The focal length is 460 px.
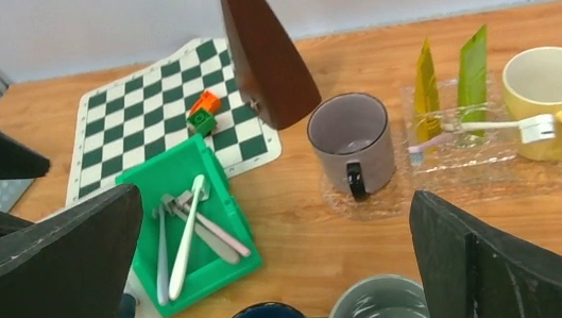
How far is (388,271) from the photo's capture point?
474 mm

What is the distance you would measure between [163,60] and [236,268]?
0.504 meters

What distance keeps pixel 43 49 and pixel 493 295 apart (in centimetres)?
99.6

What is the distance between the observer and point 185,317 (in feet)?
1.694

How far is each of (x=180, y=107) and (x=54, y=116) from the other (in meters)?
0.278

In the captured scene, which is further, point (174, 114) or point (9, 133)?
point (9, 133)

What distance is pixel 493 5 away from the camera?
27.13 inches

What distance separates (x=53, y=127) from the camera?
0.832 metres

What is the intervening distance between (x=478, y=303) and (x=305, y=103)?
21.76 inches

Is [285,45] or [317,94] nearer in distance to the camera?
[285,45]

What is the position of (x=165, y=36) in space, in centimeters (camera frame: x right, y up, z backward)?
(-21.3, 22.6, -83.7)

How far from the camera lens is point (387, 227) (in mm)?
504

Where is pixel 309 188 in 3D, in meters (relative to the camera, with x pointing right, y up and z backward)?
(0.036, -0.036, -0.570)

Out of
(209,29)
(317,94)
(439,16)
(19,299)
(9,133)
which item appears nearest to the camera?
(19,299)

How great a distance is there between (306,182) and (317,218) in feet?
0.184

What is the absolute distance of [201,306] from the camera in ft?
1.697

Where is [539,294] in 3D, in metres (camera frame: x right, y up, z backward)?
(0.041, -0.021, -0.071)

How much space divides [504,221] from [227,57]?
1.695 feet

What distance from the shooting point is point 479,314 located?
94mm

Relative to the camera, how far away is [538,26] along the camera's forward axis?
0.614 meters

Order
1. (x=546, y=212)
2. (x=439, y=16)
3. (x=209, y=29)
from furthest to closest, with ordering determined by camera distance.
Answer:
(x=209, y=29) → (x=439, y=16) → (x=546, y=212)

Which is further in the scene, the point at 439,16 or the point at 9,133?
the point at 9,133

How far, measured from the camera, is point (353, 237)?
51.0 cm
